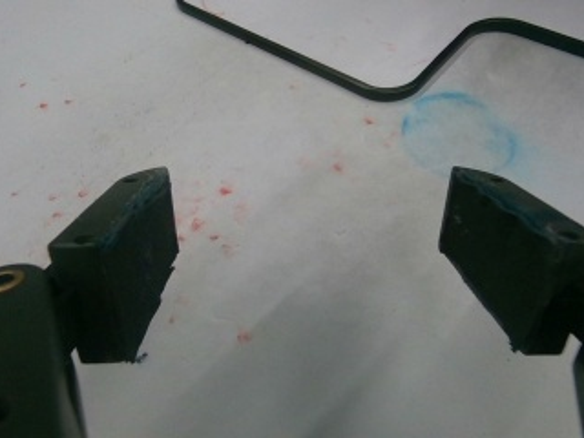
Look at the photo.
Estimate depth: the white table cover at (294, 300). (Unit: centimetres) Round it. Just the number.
13
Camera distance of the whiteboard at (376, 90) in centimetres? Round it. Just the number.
18
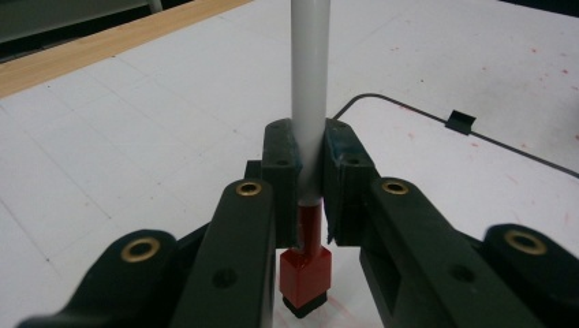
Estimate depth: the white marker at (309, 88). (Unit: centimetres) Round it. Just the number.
9
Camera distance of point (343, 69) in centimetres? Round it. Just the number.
26
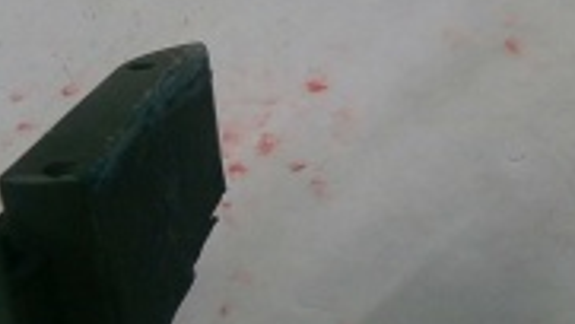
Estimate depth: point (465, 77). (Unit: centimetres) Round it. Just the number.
15
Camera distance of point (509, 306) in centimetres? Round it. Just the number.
12
